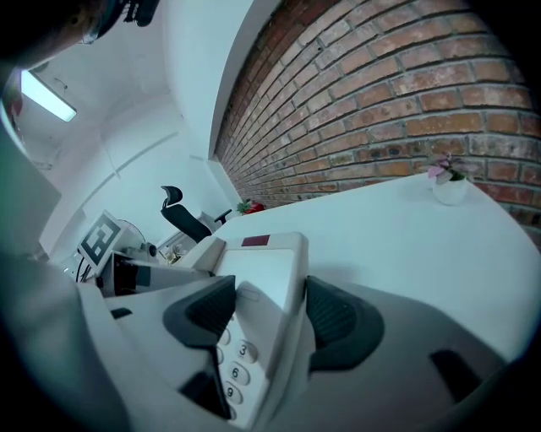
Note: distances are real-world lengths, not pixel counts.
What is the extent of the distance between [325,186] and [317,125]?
278 mm

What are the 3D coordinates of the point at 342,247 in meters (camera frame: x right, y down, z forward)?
(0.116, 0.052, 0.184)

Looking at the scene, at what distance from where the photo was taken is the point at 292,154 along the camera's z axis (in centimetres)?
63.1

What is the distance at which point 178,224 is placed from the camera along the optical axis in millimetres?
883

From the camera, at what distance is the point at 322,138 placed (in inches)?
17.63

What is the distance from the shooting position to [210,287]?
0.232ft

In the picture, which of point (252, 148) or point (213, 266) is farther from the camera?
point (252, 148)

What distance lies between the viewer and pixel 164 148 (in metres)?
1.548

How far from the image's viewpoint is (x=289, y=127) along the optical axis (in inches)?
21.15

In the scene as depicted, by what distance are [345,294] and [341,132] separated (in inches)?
19.99

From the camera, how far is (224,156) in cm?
153.8

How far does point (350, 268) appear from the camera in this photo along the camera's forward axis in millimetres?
148

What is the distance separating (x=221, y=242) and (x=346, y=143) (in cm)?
50.2

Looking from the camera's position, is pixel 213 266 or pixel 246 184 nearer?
pixel 213 266

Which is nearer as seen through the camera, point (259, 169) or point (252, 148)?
point (252, 148)

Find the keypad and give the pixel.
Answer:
(235,366)

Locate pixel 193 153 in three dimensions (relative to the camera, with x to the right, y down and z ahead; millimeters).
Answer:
(-1220, -988, 1763)

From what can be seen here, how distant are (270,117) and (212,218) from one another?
182.2 cm
